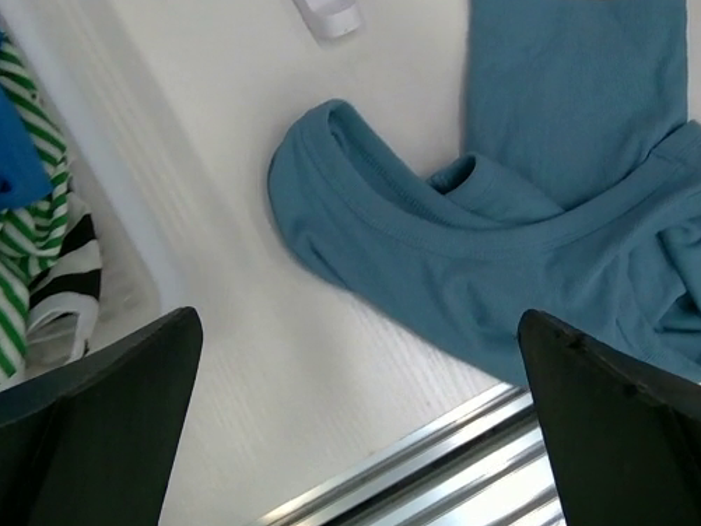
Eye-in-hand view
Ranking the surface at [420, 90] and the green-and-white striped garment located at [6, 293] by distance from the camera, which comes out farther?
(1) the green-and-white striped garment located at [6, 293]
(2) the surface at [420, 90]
2
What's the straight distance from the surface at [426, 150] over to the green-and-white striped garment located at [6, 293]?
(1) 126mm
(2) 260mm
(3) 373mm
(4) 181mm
2
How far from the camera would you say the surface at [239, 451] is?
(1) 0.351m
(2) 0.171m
1
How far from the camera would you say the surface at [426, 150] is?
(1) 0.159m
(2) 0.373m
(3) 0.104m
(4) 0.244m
2
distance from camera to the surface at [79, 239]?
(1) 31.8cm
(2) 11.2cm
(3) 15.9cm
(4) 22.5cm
1
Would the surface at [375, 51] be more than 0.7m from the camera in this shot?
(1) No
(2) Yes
1
